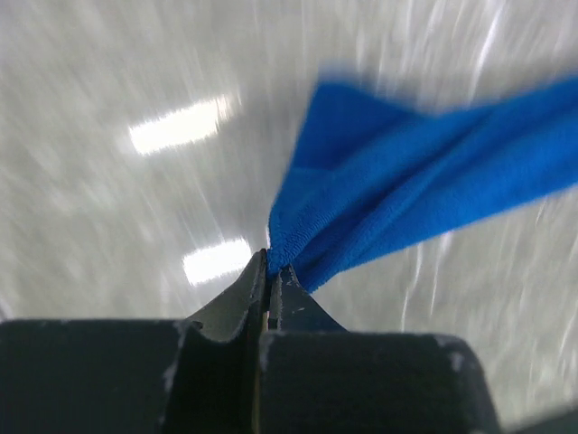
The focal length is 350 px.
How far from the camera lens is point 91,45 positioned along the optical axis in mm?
259

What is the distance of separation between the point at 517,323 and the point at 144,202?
400 millimetres

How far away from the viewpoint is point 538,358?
0.397m

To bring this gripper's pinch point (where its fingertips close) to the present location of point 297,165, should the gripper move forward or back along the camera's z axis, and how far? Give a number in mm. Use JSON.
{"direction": "forward", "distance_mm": 151}

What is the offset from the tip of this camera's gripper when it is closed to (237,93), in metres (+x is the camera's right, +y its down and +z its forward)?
(-0.035, -0.118, 0.133)

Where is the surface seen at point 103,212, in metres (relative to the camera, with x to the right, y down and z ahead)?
(-0.152, -0.006, 0.290)

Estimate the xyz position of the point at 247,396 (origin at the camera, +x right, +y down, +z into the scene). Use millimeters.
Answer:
(-7, 31, 61)

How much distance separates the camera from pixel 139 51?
10.43 inches

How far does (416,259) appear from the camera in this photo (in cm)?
34.3

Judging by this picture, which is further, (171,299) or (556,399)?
(556,399)

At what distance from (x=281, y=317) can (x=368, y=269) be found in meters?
0.270

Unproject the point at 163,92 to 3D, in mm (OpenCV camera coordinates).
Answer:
(-97, -99, 274)

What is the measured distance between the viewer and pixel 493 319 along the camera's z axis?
375 millimetres

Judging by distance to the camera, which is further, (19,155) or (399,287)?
(399,287)

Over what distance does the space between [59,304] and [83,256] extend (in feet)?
0.163

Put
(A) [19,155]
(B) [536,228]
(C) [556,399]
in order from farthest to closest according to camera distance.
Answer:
1. (C) [556,399]
2. (B) [536,228]
3. (A) [19,155]

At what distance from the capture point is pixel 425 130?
295mm

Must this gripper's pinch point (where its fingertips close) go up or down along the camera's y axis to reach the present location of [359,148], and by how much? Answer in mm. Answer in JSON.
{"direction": "up", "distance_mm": 77}

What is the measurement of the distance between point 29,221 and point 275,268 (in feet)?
0.853

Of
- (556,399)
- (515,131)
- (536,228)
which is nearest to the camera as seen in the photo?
(515,131)

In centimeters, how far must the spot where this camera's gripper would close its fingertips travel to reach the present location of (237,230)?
16.5

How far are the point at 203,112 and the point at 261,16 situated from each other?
86 mm

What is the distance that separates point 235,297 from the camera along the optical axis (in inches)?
3.72

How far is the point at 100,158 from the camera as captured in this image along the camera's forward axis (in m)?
0.279

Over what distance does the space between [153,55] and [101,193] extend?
0.116 meters

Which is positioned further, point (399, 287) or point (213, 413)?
point (399, 287)

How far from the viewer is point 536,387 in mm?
408
